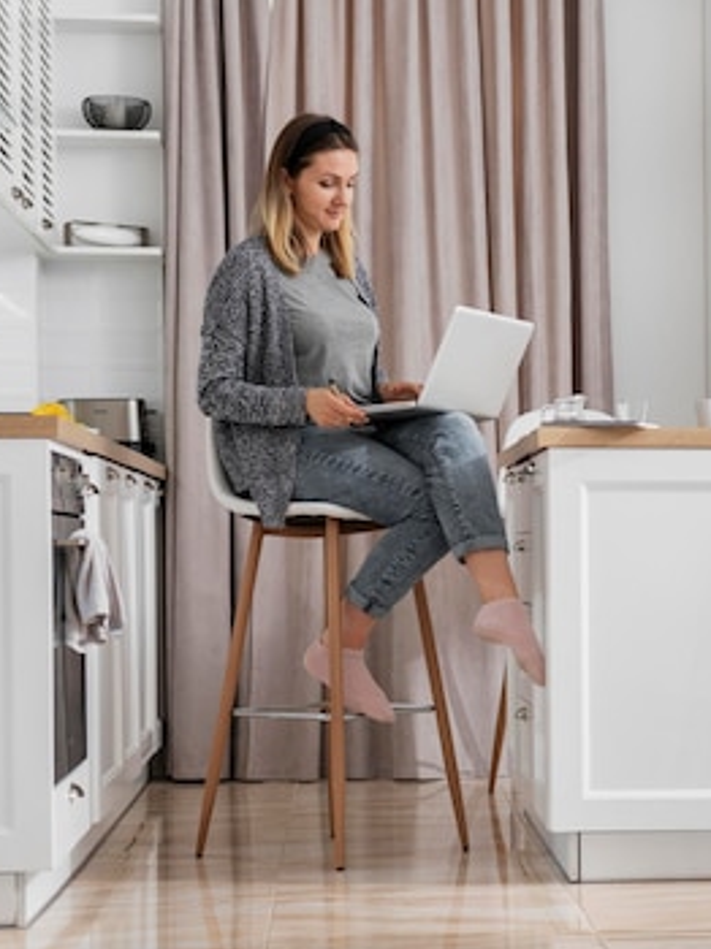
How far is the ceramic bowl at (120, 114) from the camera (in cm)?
519.5
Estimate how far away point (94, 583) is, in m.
3.32
